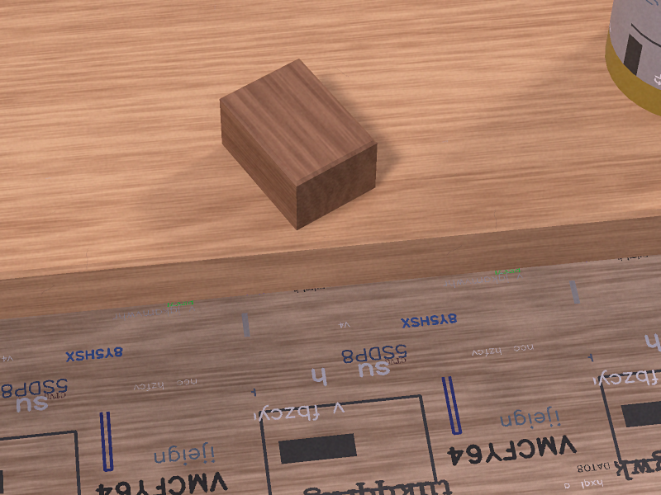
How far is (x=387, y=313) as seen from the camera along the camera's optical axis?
178.9 cm

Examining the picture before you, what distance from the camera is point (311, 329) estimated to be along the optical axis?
1.777m

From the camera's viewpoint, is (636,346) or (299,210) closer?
(299,210)

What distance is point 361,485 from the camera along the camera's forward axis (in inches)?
66.14

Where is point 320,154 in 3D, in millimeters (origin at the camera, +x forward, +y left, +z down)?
(725, 4, -35)

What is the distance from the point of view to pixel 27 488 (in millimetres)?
1675

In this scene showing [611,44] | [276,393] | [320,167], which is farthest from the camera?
[276,393]

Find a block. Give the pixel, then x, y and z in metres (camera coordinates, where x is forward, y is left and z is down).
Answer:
[298, 143], at (0.728, 0.012, -0.039)

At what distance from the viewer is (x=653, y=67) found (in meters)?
0.759

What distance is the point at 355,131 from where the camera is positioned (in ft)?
2.403

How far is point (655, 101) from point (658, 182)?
0.037 meters

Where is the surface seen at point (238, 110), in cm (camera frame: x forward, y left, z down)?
(73.8, 3.5, -5.2)

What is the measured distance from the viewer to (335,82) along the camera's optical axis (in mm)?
787

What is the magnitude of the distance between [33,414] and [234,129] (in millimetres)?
1019

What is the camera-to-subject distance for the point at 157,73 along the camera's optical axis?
789 millimetres

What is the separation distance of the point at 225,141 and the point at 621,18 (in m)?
0.164

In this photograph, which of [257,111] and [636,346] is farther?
[636,346]

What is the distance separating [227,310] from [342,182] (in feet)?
3.483
